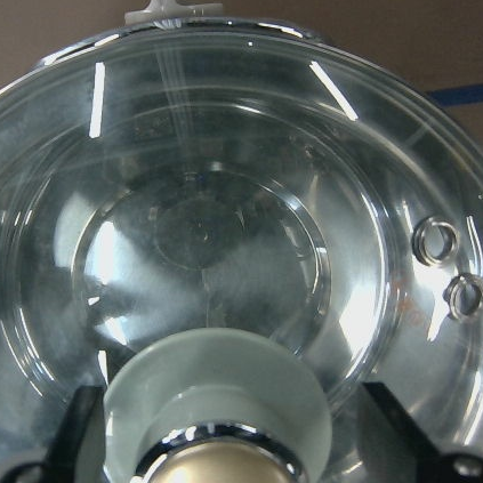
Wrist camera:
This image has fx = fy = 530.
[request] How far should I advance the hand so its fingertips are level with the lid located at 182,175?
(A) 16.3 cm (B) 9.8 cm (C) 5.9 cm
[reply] B
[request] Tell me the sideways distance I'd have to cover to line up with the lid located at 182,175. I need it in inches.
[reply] 0.6 in to the left
